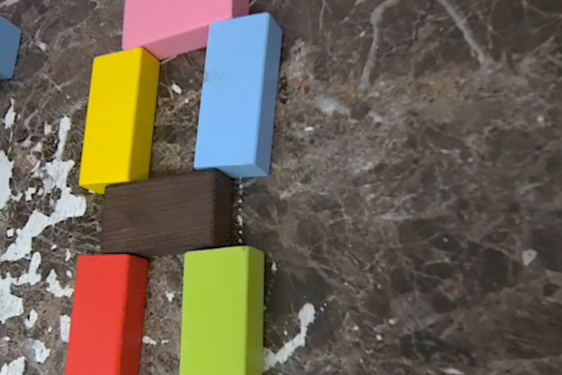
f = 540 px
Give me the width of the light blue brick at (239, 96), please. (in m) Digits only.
0.032
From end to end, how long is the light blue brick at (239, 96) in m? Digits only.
0.063
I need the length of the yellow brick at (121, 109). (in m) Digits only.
0.060
